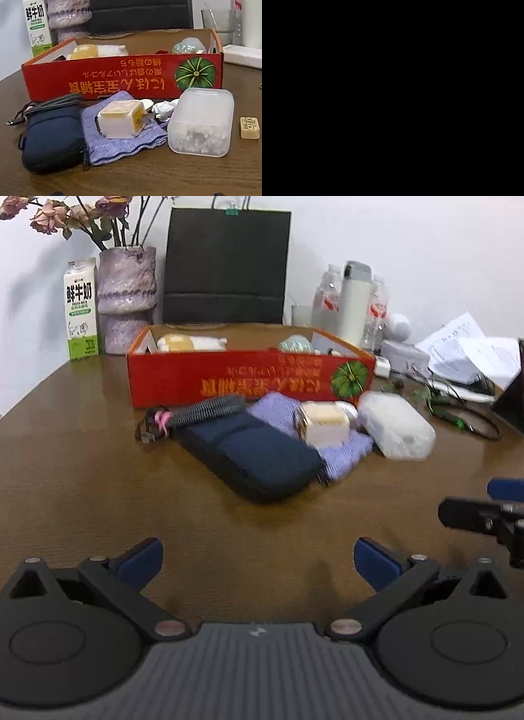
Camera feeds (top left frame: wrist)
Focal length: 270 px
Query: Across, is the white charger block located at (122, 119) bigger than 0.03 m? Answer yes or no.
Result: yes
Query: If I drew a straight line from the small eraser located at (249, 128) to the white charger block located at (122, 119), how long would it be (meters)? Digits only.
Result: 0.143
